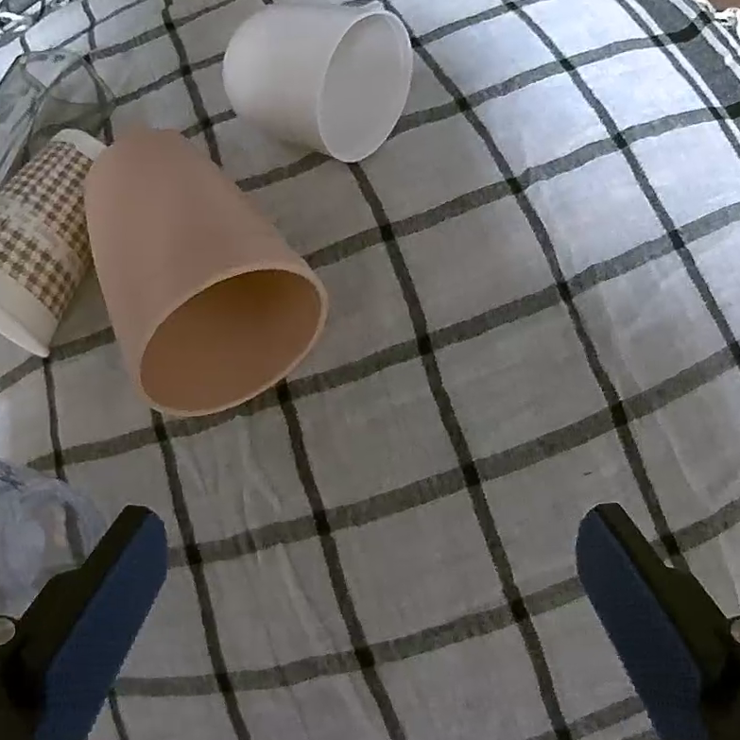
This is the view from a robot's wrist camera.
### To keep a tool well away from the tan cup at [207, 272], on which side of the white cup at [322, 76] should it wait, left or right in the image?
right

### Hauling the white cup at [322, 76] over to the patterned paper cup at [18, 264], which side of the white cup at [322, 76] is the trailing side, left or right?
right

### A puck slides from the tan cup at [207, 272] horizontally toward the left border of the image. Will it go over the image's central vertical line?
no

